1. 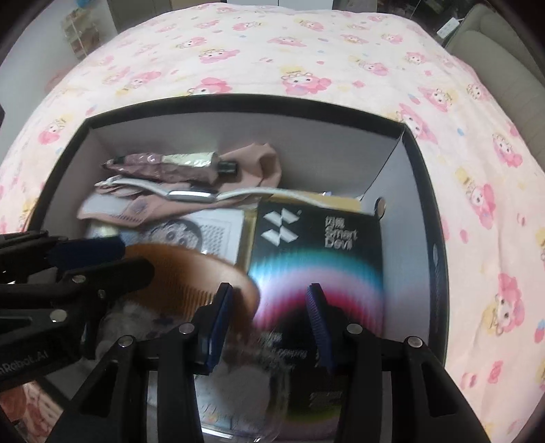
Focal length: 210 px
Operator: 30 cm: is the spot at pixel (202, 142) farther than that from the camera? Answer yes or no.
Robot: no
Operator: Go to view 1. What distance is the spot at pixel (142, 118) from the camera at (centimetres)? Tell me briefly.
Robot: Depth: 14.4 cm.
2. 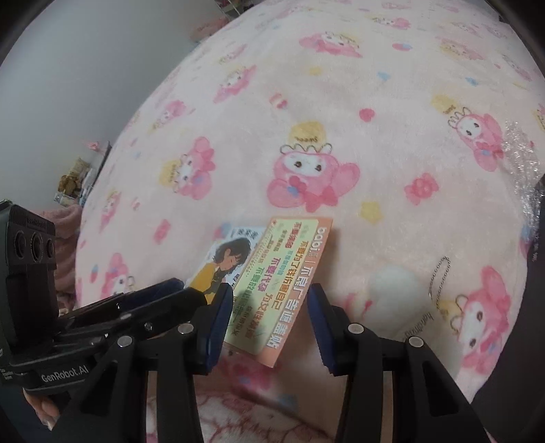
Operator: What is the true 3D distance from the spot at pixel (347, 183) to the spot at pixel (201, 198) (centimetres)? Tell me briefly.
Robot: About 15.8 cm apart.
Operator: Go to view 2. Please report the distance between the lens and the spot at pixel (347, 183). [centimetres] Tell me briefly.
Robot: Approximately 17.0 cm.
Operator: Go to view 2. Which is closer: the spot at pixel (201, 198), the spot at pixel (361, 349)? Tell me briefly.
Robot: The spot at pixel (361, 349), by the look of it.
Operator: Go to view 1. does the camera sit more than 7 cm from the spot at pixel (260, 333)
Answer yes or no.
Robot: yes
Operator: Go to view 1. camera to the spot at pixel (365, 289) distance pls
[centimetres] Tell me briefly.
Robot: About 13.8 cm.
